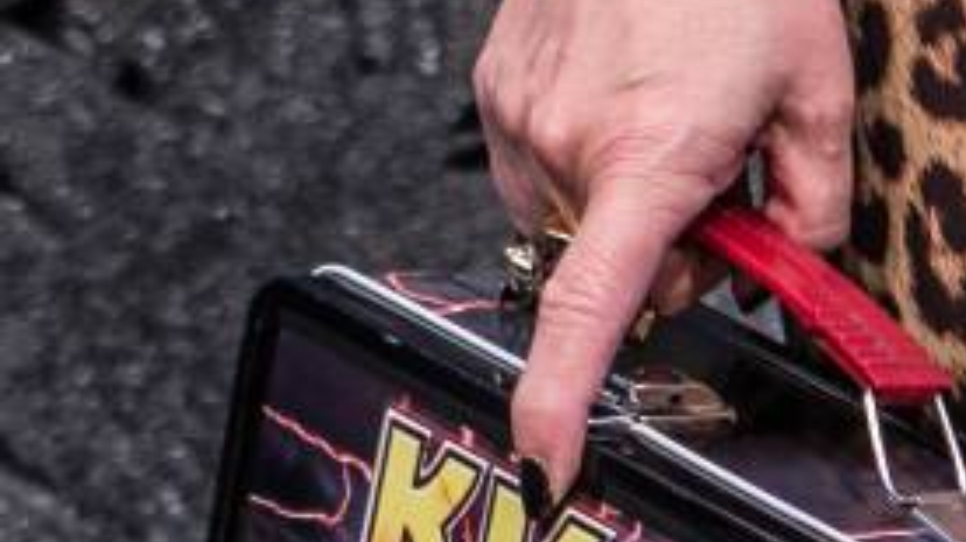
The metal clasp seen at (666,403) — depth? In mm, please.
Around 1319 millimetres.

